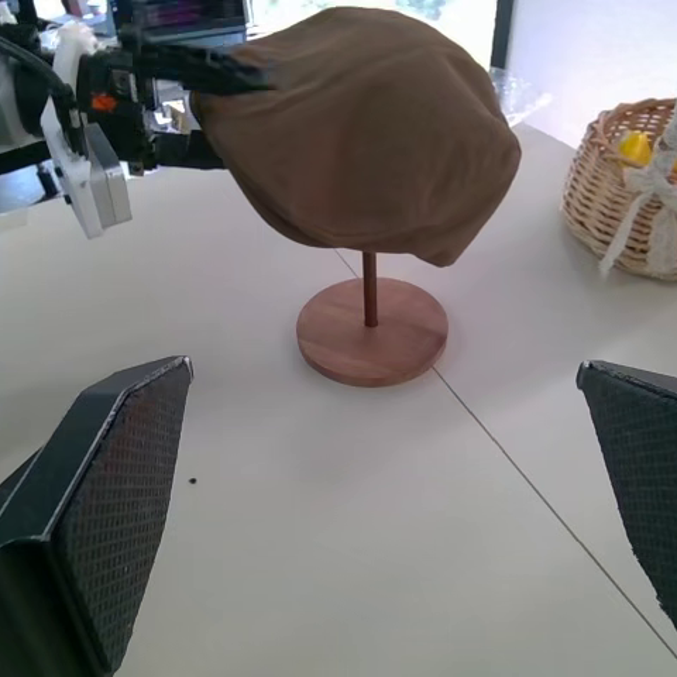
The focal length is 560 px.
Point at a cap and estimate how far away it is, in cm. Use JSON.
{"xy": [363, 127], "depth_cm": 32.9}
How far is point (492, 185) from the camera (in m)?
0.366
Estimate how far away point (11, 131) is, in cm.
31.9
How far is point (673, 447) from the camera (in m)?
0.076
